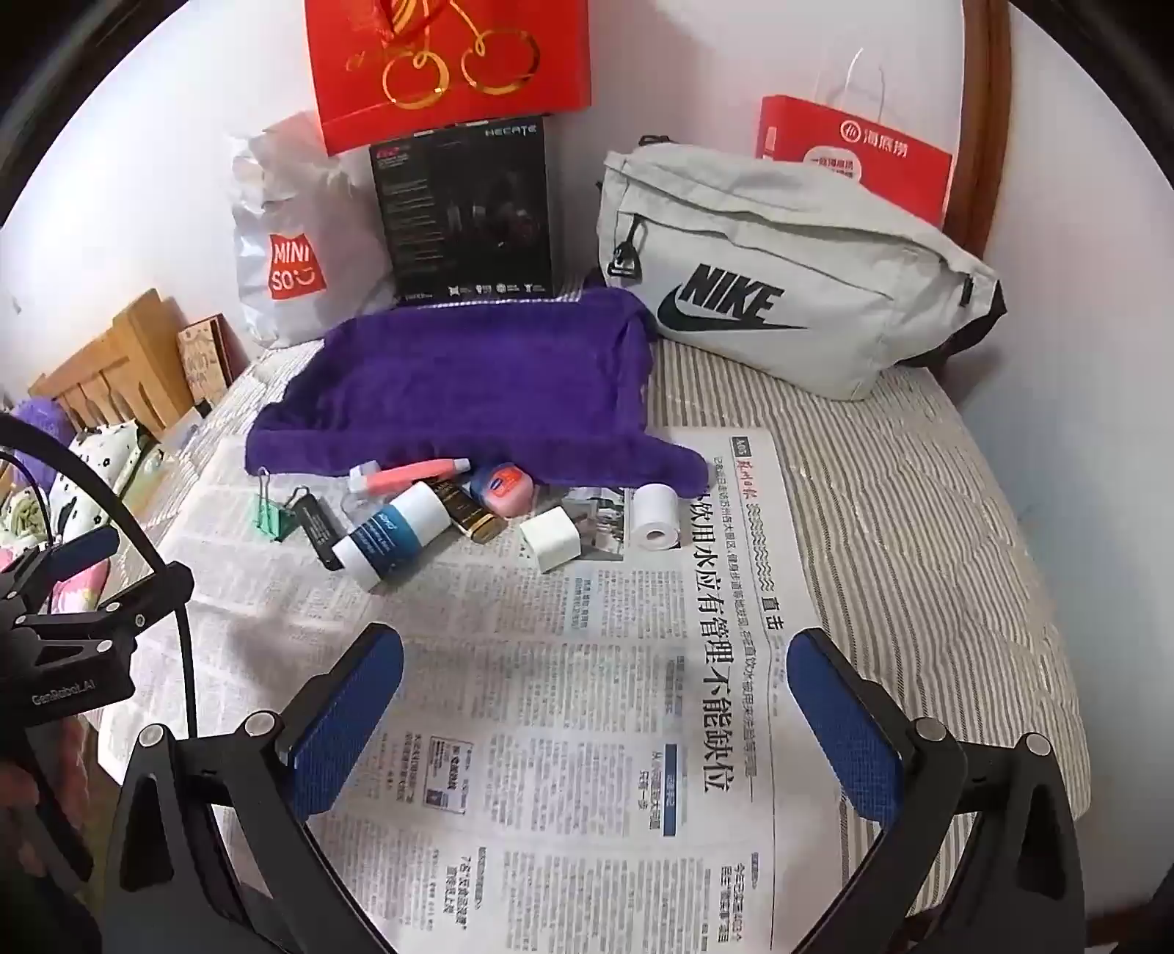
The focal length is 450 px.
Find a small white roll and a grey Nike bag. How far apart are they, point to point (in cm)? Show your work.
Small white roll: at (654, 521), depth ≈ 26.4 cm
Grey Nike bag: at (784, 269), depth ≈ 32.9 cm
Offset in the image plane ≈ 24.7 cm
Depth offset = 32.9 − 26.4 = 6.5 cm
Total distance = √(offset in the image plane² + depth offset²) = √(24.7² + 6.5²) = 25.5 cm
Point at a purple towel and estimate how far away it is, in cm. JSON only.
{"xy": [540, 385], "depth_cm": 38.7}
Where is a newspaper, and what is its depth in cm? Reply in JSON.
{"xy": [593, 763], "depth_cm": 19.5}
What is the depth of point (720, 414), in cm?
36.7
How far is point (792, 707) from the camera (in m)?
0.21
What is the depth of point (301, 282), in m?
0.41
